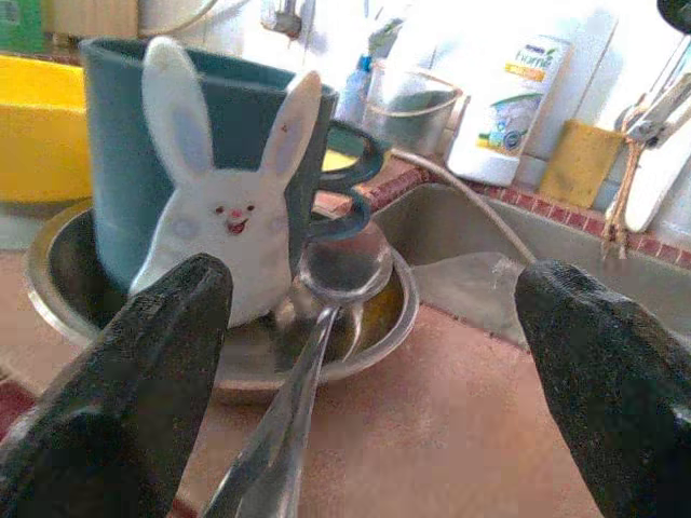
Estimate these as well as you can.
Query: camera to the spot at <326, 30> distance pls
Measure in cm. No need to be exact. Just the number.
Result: 62
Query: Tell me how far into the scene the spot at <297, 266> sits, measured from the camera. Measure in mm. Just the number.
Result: 175
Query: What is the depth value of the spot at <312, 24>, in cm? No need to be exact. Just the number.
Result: 62
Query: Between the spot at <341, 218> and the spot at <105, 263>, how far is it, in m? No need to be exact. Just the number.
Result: 0.10
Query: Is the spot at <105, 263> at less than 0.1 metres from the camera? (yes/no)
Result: no
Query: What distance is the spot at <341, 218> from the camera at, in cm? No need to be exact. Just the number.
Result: 20
